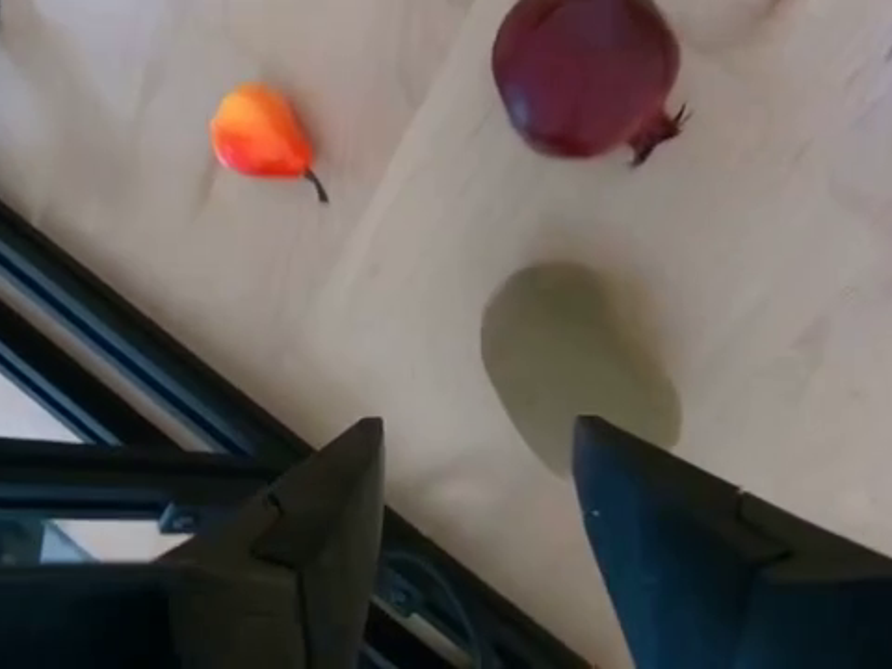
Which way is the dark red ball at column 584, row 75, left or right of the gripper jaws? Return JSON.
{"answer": "right"}
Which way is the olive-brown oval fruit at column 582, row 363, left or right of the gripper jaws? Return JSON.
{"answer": "right"}
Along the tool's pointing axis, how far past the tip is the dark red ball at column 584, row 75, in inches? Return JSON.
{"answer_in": 2.6}
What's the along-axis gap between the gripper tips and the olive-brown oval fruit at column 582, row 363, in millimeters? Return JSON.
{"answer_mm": 100}
